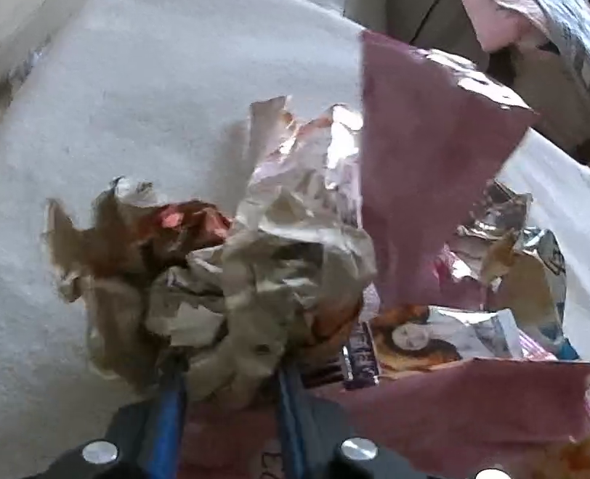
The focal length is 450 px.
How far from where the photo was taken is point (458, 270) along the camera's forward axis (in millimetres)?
200

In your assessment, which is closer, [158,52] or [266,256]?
[266,256]

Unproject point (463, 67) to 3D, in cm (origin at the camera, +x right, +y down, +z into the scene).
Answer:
(6.9, -6.8, 16.2)

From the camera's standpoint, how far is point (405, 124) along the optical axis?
0.536 ft

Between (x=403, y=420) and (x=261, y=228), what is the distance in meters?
0.068

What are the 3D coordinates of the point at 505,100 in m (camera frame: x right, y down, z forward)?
(0.083, -0.054, 0.155)

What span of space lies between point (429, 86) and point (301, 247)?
90mm

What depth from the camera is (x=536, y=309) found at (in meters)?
0.224

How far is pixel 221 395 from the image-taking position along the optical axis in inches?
4.30

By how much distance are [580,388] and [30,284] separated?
0.642 ft

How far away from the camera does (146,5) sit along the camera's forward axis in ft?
0.766

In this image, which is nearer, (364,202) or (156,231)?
(156,231)

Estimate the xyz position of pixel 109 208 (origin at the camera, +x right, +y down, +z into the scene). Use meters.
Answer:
(-0.052, -0.009, 0.118)

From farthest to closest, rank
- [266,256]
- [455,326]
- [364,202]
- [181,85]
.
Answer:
[181,85], [364,202], [455,326], [266,256]

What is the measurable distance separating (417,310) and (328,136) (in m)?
0.084

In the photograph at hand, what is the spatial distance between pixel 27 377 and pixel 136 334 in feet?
0.186

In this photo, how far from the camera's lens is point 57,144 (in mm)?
173

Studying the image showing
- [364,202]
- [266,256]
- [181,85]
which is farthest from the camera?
[181,85]

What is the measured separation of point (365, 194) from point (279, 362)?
0.283 ft

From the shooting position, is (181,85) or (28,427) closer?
(28,427)

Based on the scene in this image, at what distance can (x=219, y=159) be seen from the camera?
8.12 inches

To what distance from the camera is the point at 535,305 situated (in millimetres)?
225

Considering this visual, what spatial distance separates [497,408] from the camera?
4.65 inches
